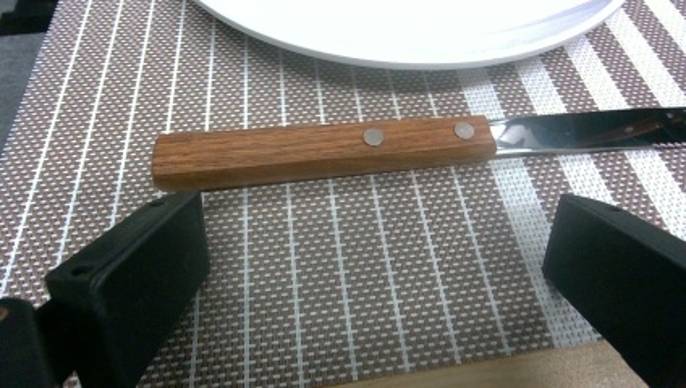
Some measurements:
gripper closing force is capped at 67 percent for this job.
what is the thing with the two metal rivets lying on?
it's lying on a woven placemat with light stripes.
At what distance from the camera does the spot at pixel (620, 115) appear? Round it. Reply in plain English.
Roughly 12 cm.
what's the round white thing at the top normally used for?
serving or holding food
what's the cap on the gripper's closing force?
the closing force is capped at 67 percent.
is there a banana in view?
no, there's no banana in view.
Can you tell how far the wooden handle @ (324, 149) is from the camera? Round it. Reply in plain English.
It's about 10 cm away.
